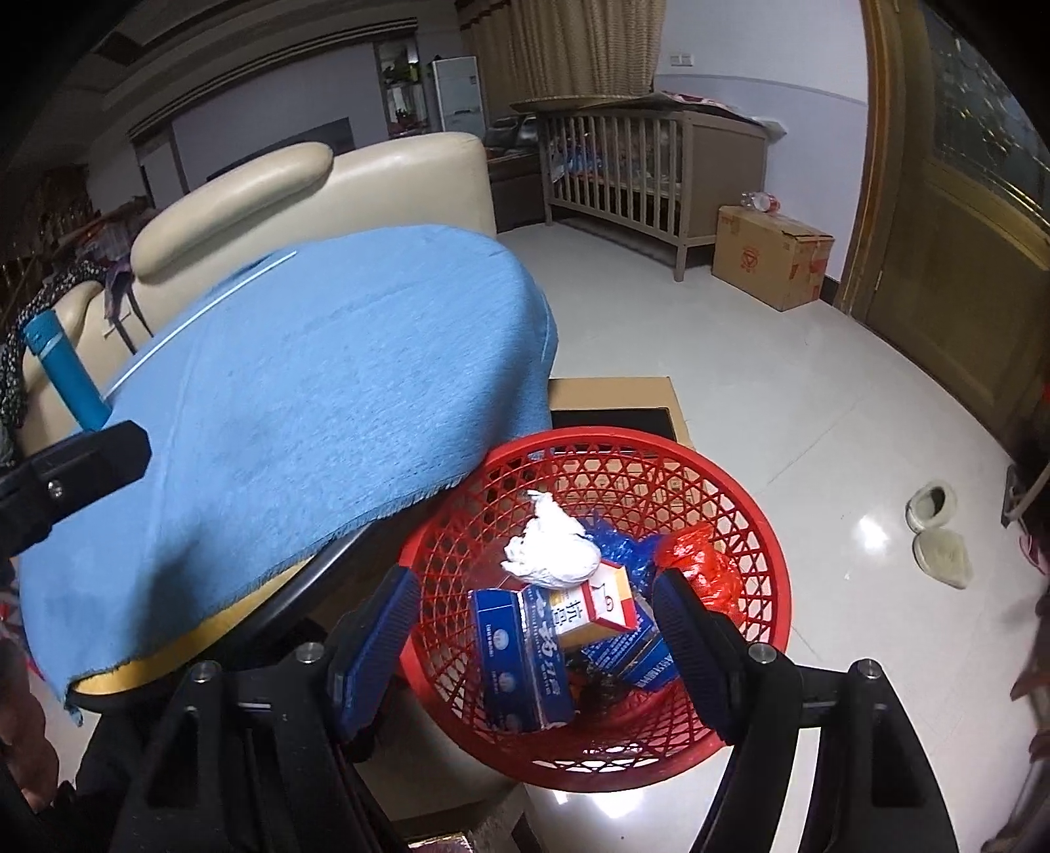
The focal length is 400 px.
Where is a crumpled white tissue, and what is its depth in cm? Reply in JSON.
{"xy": [552, 552], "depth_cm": 21.8}
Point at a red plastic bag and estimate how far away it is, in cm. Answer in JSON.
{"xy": [699, 565], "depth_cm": 21.8}
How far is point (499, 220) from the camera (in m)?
2.310
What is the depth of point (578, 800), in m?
0.509
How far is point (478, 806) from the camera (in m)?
0.466
